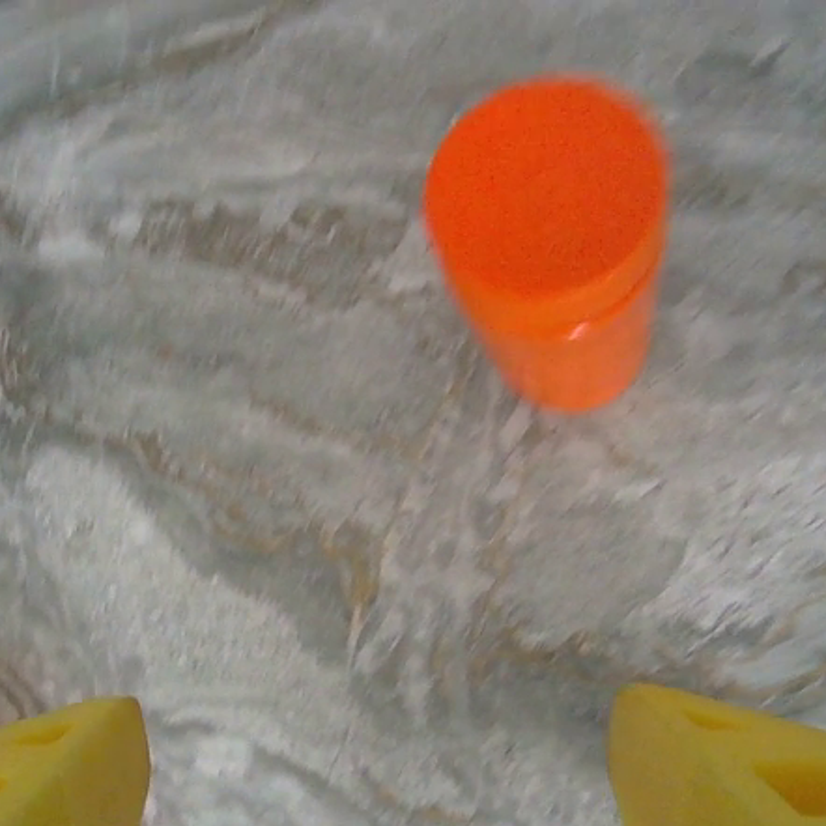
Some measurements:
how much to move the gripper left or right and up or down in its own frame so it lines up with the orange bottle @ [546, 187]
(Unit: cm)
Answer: Right: 3.6 centimeters, up: 5.7 centimeters.
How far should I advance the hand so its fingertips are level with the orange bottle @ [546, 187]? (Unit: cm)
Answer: About 9.0 centimeters.
